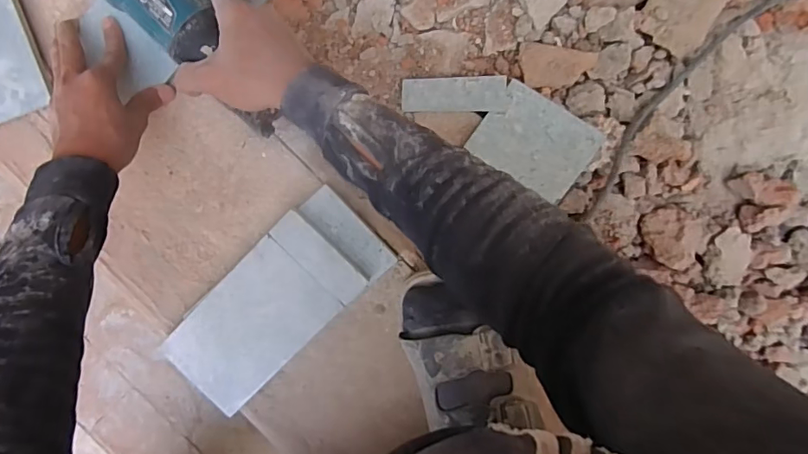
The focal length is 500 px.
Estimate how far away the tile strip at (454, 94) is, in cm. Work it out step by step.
Edge pixels: (401, 97), (507, 93)
Physical size ≈ 10.5 cm
Apparent size = sqrt((507 - 401)^2 + (97 - 93)^2) = 106 px
Depth = focal length * physical size / apparent size = 500 * 10.5 / 106 = 49.5 cm
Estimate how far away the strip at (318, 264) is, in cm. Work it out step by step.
Edge pixels: (280, 221), (357, 295)
Physical size ≈ 10.1 cm
Apparent size = sqrt((357 - 280)^2 + (295 - 221)^2) = 107 px
Depth = focal length * physical size / apparent size = 500 * 10.1 / 107 = 47.2 cm
